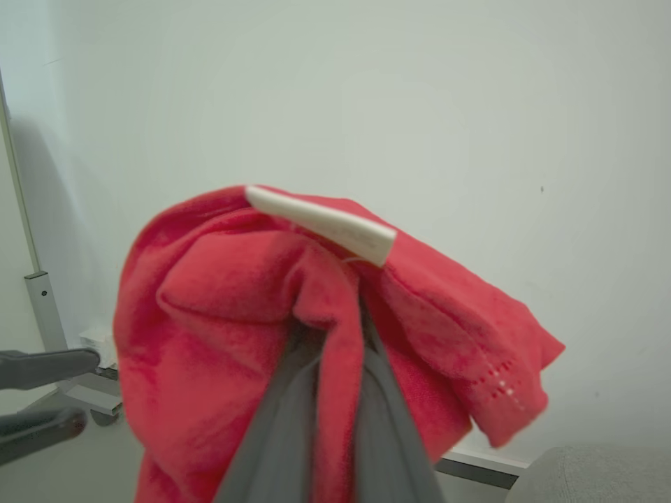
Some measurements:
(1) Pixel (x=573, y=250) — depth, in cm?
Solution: About 51.5 cm
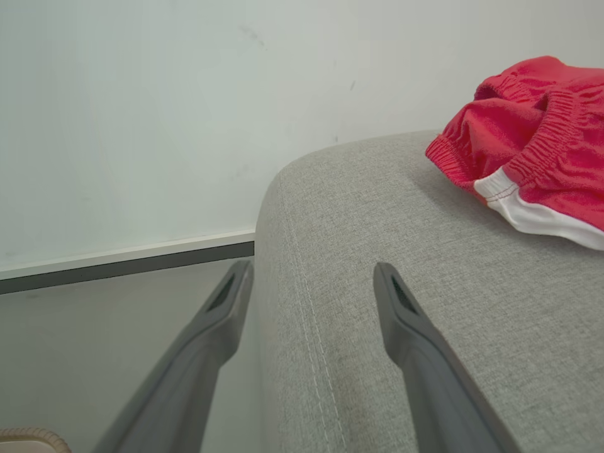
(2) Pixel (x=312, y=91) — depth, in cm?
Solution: About 54.8 cm
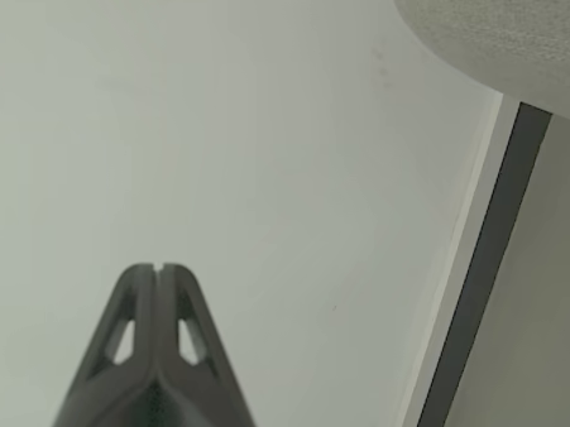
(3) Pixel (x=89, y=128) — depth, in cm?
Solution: About 62.8 cm
